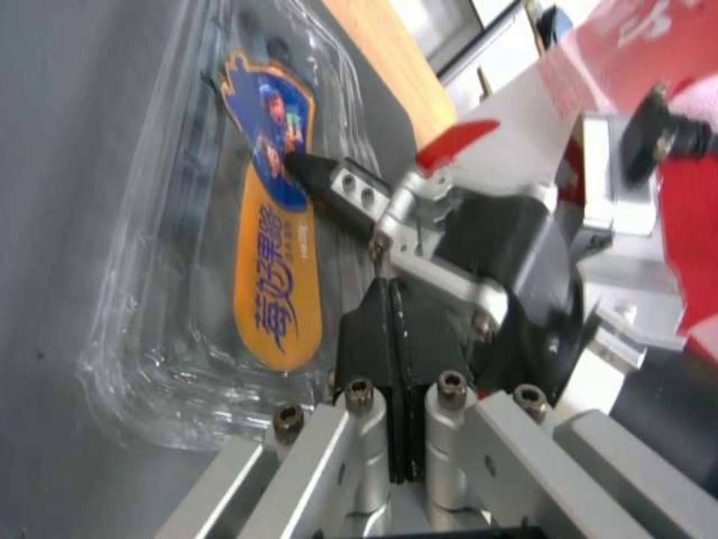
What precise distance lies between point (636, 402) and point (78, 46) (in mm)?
199

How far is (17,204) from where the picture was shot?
100 millimetres

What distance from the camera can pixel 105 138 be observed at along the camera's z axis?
0.414 ft

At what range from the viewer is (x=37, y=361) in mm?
93

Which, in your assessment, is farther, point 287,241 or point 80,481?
point 287,241

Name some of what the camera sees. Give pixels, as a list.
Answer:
- takeout bag (636,45)

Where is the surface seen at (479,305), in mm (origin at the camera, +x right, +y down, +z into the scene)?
(34, 7, 102)

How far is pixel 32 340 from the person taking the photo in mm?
93

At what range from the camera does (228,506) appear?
2.84 inches

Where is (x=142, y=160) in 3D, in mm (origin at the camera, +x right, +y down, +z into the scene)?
(-80, -32, 135)

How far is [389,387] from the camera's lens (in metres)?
0.100

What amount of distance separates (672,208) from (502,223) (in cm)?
15.1

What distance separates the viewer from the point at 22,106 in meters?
0.109

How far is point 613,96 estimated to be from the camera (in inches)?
9.18

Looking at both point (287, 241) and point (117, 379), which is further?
point (287, 241)

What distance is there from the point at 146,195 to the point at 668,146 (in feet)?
0.588

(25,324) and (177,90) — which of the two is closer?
(25,324)
